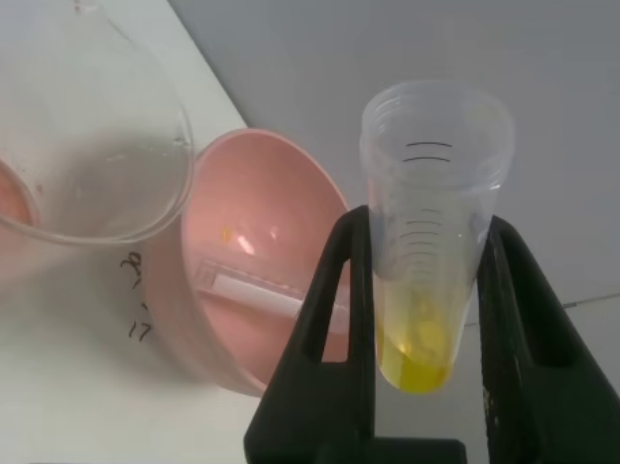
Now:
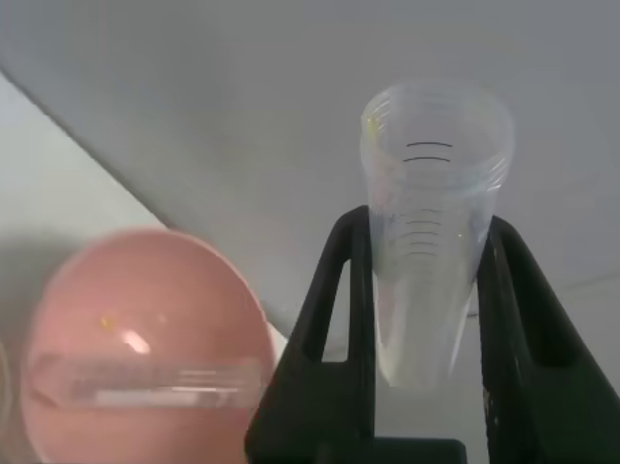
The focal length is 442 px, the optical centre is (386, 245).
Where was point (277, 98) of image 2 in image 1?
[405, 52]
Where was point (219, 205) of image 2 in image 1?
[329, 158]
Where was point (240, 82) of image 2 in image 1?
[376, 34]
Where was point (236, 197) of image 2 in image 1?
[347, 151]
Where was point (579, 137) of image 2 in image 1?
out of view
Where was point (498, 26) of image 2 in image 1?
out of view
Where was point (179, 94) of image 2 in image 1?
[320, 43]
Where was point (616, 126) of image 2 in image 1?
out of view
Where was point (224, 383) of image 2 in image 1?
hidden
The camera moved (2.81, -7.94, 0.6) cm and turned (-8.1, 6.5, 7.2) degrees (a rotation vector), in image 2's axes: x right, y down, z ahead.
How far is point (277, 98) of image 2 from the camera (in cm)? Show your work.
Same point in image 1: (405, 52)
Lens distortion: small
With the camera's turn undone = (405, 52) rotated by (8.1, -6.5, -7.2) degrees = (324, -27)
Disparity in y = -27 - 98 = -125 px
Pixels from centre = -27 - 245 = -272 px
Depth = (focal length * move down - pixels from centre * move ahead) / disparity = (442 * (-7.94) - (-272) * 0.6) / (-125) = (-3509.48 - (-163.2)) / (-125) = -3346.28 / (-125) = 26.8 cm
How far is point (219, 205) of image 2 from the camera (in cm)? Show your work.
Same point in image 1: (329, 158)
Lens distortion: small
With the camera's turn undone = (329, 158) rotated by (8.1, -6.5, -7.2) degrees = (259, 100)
Disparity in y = 100 - 205 = -105 px
Pixels from centre = 100 - 245 = -145 px
Depth = (focal length * move down - pixels from centre * move ahead) / disparity = (442 * (-7.94) - (-145) * 0.6) / (-105) = (-3509.48 - (-87)) / (-105) = -3422.48 / (-105) = 32.6 cm
